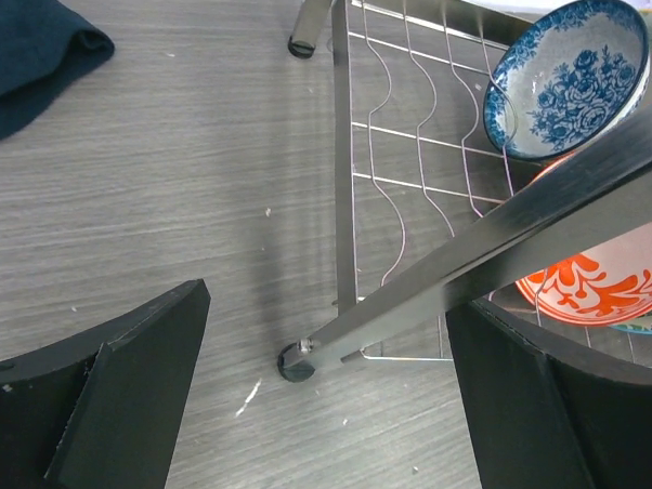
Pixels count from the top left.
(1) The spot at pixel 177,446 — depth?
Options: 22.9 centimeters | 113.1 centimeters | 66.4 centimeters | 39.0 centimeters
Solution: 22.9 centimeters
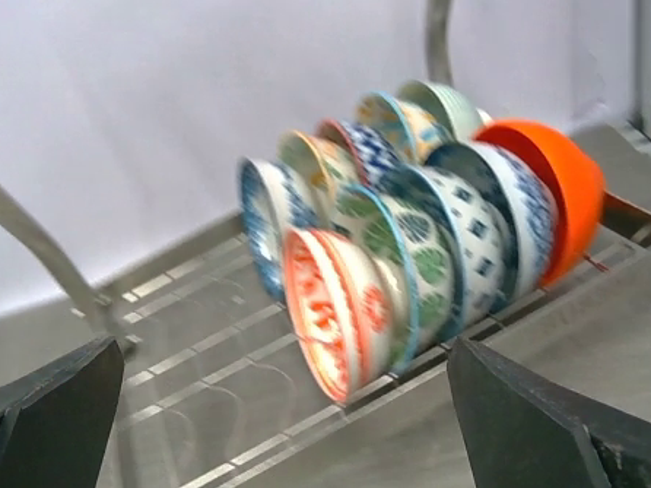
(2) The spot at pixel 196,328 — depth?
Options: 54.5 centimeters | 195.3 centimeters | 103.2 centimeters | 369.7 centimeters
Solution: 54.5 centimeters
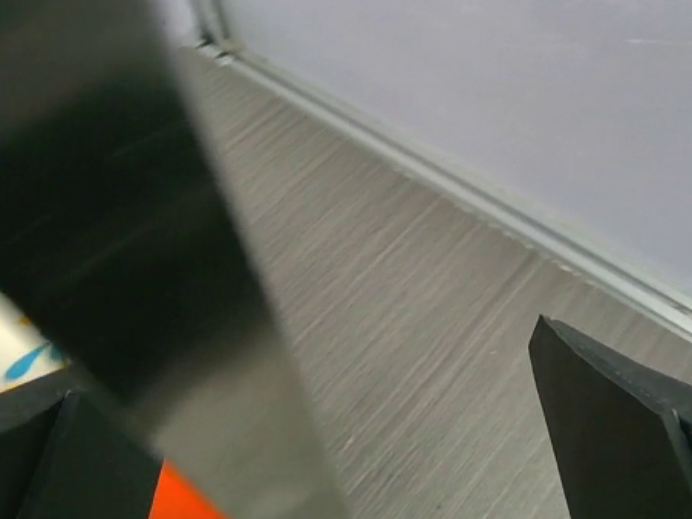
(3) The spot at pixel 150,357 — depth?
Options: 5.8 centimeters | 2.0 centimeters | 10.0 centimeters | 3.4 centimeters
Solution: 5.8 centimeters
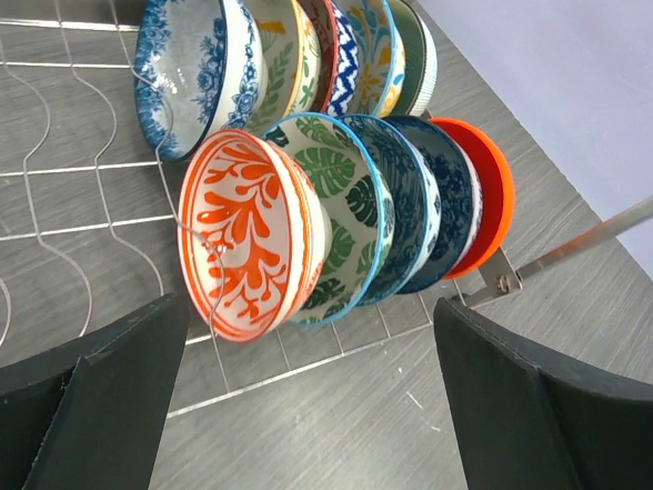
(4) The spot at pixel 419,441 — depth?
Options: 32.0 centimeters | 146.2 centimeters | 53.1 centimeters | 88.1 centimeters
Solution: 32.0 centimeters
